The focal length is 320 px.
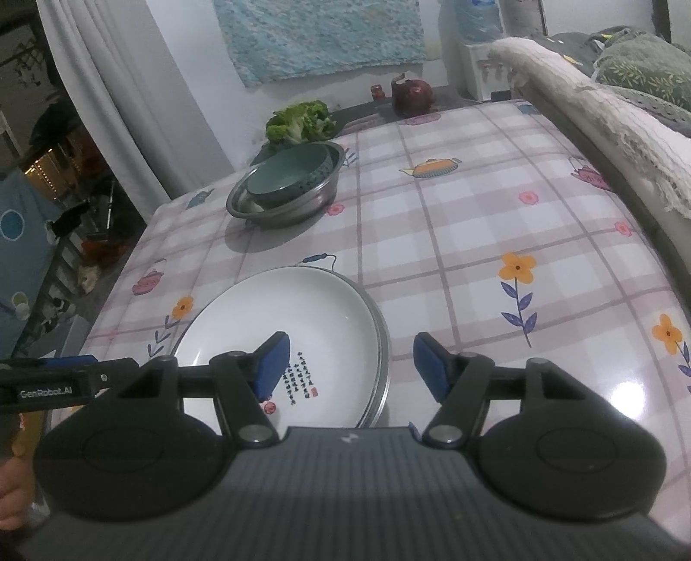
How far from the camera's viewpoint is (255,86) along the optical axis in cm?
190.2

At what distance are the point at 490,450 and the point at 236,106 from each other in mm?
2190

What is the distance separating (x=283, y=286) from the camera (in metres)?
0.262

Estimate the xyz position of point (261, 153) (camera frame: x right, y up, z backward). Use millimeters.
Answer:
(-234, 292, -797)

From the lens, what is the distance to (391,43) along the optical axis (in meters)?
1.639

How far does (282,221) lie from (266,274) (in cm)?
12.5

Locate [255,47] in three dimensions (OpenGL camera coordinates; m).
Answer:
(-0.603, 1.394, -1.670)

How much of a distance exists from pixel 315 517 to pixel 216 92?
206.3 centimetres

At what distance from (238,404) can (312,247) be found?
0.292 metres

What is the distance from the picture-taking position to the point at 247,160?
189.4cm

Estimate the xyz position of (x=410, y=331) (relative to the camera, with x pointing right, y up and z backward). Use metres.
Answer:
(0.046, -0.051, -0.240)

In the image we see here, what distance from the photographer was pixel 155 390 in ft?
0.241

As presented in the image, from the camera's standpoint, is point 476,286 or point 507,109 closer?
point 476,286

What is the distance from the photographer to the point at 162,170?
1482 millimetres

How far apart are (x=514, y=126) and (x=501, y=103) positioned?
110 millimetres

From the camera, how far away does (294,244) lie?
1.204 ft

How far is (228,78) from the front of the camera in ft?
5.687

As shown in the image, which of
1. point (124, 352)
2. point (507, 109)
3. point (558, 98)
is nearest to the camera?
point (124, 352)

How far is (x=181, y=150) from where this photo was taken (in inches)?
61.44

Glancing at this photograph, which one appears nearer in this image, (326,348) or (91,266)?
(326,348)

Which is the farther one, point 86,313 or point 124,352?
point 86,313

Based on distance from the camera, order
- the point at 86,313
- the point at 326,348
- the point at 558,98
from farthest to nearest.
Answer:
the point at 86,313 > the point at 558,98 > the point at 326,348

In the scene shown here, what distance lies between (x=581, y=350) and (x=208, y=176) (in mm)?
1972
